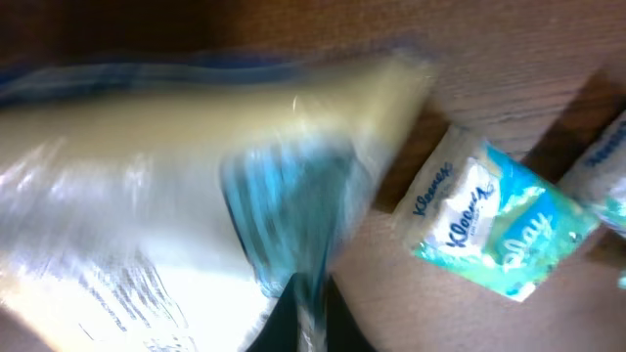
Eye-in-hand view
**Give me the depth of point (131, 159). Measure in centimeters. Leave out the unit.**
12.6

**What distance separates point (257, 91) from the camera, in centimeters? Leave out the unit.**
12.3

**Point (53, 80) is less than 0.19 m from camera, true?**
Yes.

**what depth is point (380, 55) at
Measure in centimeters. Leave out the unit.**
12.6

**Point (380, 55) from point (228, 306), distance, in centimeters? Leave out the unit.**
13.7

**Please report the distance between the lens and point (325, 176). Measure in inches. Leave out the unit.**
5.5

